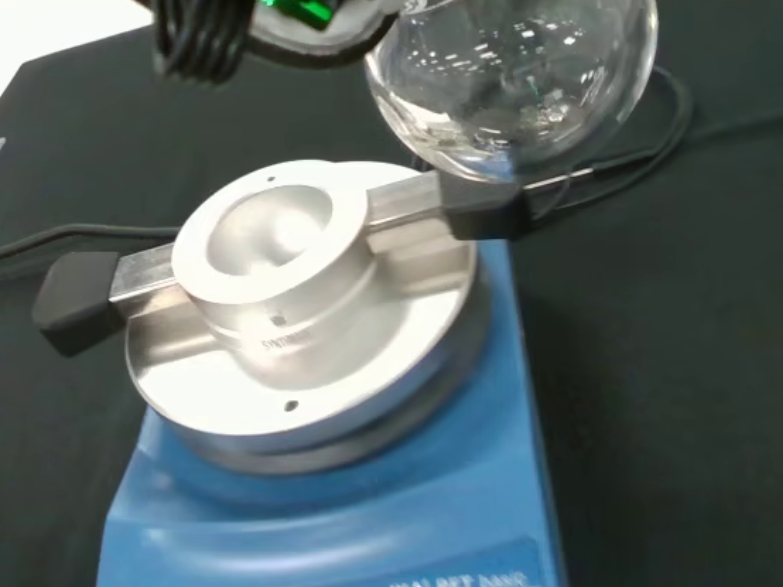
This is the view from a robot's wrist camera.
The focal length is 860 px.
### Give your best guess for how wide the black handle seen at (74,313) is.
2.9 centimetres.

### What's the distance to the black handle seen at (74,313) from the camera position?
32.4 centimetres.

